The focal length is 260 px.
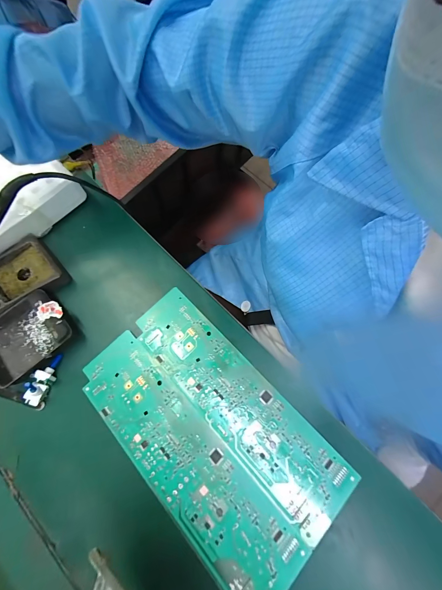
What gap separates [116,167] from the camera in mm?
771

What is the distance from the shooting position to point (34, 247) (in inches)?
13.26

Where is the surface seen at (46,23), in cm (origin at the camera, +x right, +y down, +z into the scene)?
(-56.5, -88.0, 71.3)

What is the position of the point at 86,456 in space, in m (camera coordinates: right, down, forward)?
(-0.159, 0.183, 0.320)

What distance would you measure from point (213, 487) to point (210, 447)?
0.112ft

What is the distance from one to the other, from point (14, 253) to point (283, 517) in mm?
441

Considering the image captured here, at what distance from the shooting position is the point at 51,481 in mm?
299

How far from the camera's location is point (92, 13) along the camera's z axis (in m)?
0.204

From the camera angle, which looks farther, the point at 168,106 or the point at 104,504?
the point at 104,504

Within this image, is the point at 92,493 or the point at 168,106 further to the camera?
the point at 92,493

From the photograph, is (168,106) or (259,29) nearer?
(259,29)

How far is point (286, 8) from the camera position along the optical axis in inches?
6.30

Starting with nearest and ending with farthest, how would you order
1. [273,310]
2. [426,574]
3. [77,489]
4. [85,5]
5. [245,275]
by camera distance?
[85,5] < [77,489] < [273,310] < [245,275] < [426,574]

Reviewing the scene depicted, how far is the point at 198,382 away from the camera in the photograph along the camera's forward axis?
321mm

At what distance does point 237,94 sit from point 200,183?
542 mm

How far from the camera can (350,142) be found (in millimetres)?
168

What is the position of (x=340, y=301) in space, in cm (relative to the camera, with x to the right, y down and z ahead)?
(11.0, 0.3, 25.0)

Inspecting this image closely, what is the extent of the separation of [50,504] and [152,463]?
4.41 inches

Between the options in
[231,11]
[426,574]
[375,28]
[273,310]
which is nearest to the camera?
[375,28]

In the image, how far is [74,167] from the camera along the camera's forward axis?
0.389m

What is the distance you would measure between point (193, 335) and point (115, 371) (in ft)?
0.338

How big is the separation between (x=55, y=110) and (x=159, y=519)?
0.453 meters

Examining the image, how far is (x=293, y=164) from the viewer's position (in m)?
0.205
